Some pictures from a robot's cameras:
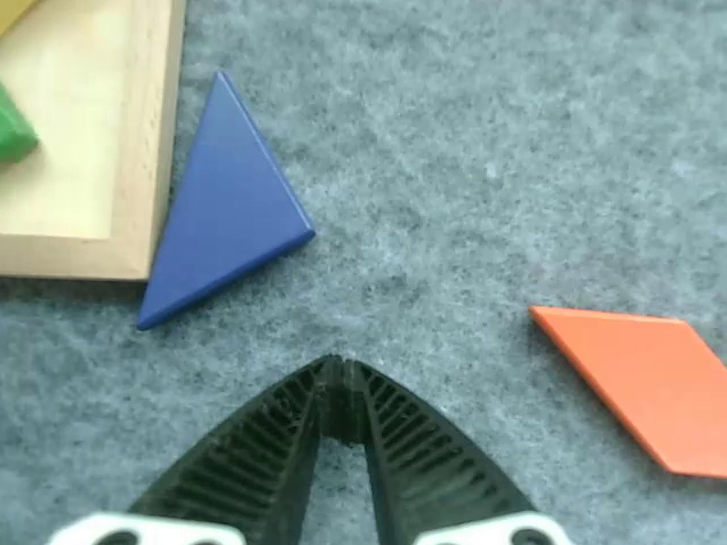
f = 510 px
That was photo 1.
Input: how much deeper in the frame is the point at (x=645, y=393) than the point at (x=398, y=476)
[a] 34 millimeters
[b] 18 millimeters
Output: [a]
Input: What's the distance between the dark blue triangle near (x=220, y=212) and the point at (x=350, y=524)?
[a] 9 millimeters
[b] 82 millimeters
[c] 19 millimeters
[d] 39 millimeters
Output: [b]
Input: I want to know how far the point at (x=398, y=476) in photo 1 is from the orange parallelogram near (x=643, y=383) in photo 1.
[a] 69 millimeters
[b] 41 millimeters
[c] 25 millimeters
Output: [a]
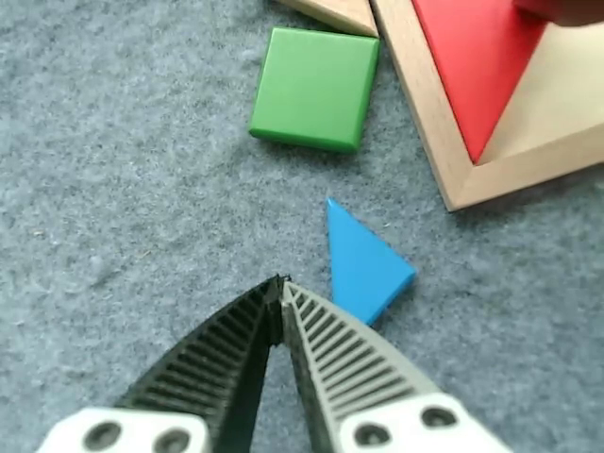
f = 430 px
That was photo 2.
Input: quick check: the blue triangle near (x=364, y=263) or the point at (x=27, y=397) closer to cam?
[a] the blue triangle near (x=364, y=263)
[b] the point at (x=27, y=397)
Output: [a]
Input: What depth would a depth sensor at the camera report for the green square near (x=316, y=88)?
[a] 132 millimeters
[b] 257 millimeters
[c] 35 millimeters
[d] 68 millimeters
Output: [a]
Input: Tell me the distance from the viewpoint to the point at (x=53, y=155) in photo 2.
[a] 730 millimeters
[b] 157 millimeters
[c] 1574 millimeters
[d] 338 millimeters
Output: [b]
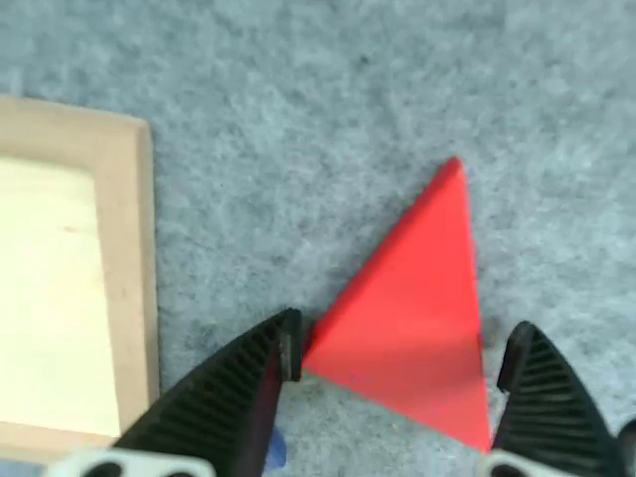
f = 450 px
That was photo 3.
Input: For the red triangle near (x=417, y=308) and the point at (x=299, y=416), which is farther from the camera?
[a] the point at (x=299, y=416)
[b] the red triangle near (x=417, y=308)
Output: [a]
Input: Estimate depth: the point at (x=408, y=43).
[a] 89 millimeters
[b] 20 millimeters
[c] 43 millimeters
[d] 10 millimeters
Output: [a]
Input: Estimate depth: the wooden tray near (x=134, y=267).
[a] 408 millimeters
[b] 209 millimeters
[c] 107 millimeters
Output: [c]
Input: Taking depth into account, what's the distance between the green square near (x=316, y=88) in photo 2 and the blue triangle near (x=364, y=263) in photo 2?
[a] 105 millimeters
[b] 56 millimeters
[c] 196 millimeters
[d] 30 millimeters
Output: [b]
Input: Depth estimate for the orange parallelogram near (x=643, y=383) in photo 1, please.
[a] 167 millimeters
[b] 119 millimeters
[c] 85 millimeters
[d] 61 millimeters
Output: [b]
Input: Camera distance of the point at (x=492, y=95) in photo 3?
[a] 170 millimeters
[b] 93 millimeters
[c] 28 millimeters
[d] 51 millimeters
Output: [b]
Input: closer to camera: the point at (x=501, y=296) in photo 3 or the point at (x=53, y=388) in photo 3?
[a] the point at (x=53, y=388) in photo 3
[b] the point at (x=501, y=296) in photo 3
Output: [b]
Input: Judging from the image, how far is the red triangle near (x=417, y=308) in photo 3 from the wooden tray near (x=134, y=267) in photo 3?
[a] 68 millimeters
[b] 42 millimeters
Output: [a]
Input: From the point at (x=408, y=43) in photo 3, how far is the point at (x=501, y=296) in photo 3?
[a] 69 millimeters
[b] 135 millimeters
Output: [a]
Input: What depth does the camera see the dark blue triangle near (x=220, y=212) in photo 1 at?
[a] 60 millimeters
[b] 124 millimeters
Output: [b]
